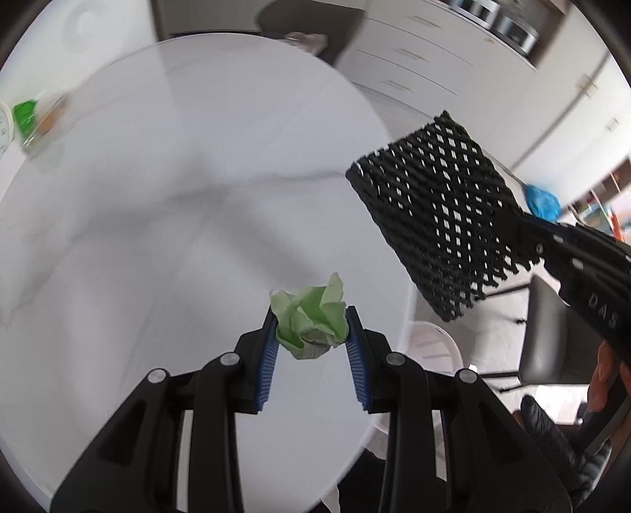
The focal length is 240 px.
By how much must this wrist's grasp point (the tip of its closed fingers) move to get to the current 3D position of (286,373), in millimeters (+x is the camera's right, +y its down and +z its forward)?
(-22, 64, 61)

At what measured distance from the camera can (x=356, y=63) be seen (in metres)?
1.369

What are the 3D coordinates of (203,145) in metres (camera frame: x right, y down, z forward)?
(-0.138, -0.142, 0.264)

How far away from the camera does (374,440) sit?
0.797m

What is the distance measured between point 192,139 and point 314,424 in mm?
353

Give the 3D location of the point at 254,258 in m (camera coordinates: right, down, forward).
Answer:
(-0.053, 0.001, 0.223)

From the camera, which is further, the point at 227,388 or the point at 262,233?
the point at 262,233

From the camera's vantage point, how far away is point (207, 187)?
0.243m

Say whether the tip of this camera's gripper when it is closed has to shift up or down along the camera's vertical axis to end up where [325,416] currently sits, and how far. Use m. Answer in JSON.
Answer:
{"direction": "down", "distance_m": 0.106}

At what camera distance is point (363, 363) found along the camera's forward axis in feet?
0.256

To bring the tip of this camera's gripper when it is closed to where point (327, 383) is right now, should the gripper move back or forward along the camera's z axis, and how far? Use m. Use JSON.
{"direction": "forward", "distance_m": 0.062}

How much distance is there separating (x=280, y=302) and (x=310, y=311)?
0.060ft

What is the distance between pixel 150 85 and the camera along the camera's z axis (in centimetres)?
31.2

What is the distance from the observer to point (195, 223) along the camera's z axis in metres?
0.227

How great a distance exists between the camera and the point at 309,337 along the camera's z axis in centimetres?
9.6

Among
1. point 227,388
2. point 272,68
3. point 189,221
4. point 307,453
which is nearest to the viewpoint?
point 227,388

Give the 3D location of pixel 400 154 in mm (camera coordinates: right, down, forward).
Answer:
(43, -51, 107)

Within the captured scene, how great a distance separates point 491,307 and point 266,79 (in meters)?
1.439

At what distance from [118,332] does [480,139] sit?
88.13 inches

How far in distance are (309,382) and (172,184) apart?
0.254 meters

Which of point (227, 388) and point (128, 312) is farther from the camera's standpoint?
point (128, 312)

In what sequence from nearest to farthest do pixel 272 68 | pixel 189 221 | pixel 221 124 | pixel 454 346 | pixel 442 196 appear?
pixel 442 196
pixel 189 221
pixel 221 124
pixel 272 68
pixel 454 346

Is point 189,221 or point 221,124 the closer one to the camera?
point 189,221

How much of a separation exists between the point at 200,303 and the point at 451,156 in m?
0.221

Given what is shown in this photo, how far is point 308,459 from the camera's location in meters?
0.164

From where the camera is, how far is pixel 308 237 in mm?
237

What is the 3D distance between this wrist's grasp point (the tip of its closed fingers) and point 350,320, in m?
0.034
